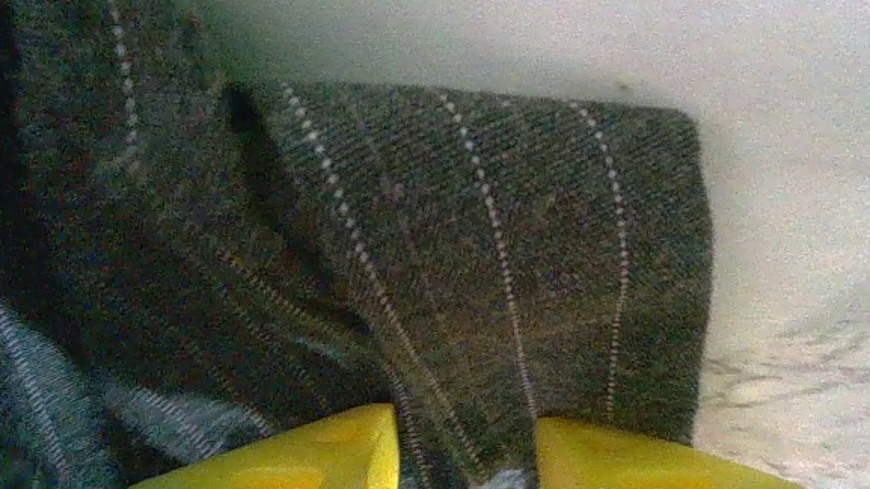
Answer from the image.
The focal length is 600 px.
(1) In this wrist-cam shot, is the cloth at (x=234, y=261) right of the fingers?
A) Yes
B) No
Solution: B)
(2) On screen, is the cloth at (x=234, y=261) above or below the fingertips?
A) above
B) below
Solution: A)
